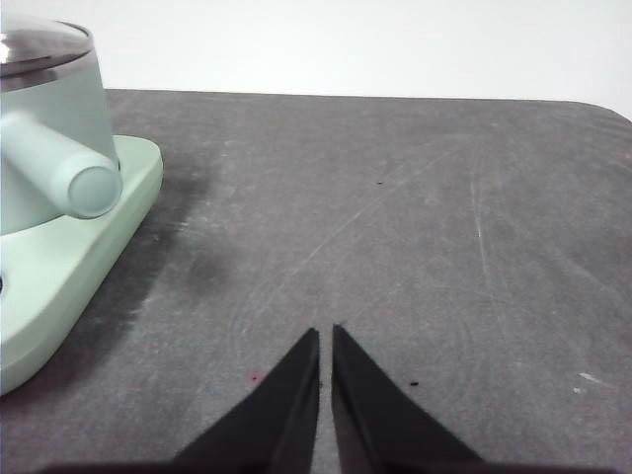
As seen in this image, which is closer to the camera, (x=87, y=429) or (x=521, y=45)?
(x=87, y=429)

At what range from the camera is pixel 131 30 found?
0.637 metres

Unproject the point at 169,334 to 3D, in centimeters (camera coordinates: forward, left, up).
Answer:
(27.4, 9.5, -6.1)

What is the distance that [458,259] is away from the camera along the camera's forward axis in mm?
352

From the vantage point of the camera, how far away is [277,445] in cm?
7.0

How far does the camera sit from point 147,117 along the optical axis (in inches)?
22.85

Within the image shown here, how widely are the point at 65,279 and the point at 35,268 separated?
2.0 cm

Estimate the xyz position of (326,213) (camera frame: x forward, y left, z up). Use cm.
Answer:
(40.1, -0.2, 2.0)

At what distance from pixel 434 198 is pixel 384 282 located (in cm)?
14.3

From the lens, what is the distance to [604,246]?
0.376 metres

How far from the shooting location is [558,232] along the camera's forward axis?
390mm

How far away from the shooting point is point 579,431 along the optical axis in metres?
0.233

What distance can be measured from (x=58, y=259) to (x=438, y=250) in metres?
0.265

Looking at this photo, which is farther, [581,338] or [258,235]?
[258,235]

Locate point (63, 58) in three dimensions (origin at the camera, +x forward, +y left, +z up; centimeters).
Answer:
(25.3, 14.8, 10.1)

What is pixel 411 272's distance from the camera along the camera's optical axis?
0.336m

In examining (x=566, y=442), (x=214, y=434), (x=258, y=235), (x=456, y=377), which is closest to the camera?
(x=214, y=434)

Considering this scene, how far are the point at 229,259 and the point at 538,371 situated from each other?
22.1 centimetres

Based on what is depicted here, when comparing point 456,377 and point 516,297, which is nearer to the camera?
point 456,377

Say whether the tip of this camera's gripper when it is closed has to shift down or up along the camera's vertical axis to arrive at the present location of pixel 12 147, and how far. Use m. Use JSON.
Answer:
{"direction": "up", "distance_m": 0.074}

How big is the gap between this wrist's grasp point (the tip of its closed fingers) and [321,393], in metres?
0.134

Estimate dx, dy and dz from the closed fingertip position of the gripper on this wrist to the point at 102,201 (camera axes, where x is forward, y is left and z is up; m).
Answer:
(0.083, 0.103, 0.045)

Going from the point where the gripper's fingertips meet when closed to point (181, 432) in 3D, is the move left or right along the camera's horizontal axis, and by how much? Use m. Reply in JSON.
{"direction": "left", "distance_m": 0.072}

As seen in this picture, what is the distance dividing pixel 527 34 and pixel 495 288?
49.4cm

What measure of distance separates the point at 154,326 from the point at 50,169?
120 millimetres

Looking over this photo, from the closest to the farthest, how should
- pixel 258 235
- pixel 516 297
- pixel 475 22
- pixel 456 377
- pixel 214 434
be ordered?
pixel 214 434 < pixel 456 377 < pixel 516 297 < pixel 258 235 < pixel 475 22

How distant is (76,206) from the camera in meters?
0.198
